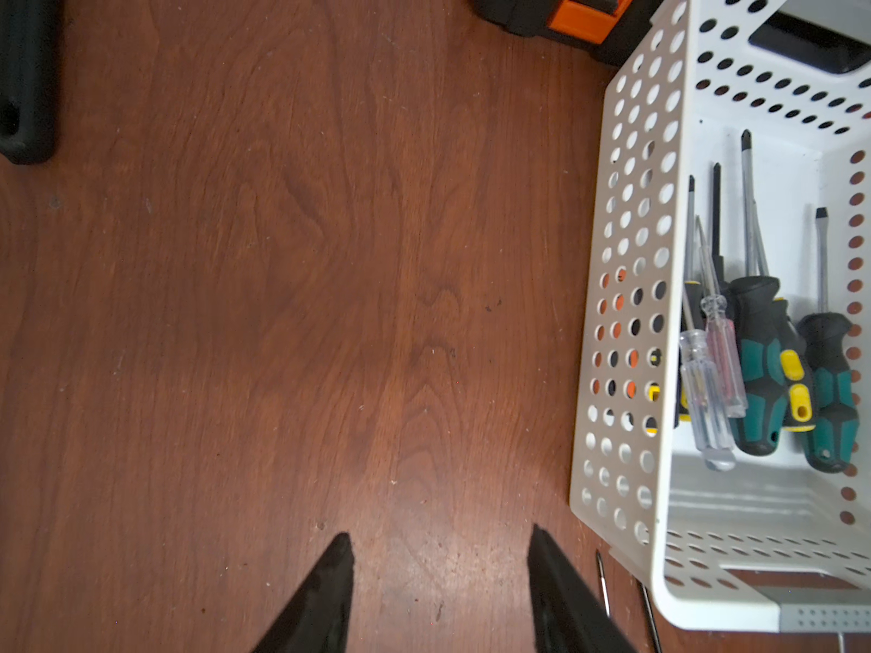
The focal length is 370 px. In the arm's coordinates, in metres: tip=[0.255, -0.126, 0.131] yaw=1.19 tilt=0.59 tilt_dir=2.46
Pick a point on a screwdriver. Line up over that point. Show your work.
Screwdriver: at (824, 327)
Where the gripper would land: (399, 450)
Error right in the image: about 0.287 m
Error up in the image: about 0.069 m
Image right, in the arm's axes = (cos(yaw), sin(yaw)) = (cos(1.19), sin(1.19)) = (0.372, 0.928)
Image up, in the arm's axes = (-sin(yaw), cos(yaw)) = (-0.928, 0.372)
Move = error right * image right + error up * image up = 0.287 * (0.372, 0.928) + 0.069 * (-0.928, 0.372) = (0.043, 0.292) m
New position = tip + move = (0.255, -0.126) + (0.043, 0.292) = (0.298, 0.166) m
Distance to move = sqrt(0.043^2 + 0.292^2) = 0.295 m
Lined up already (within 0.02 m)? 0.295 >= 0.02, so no
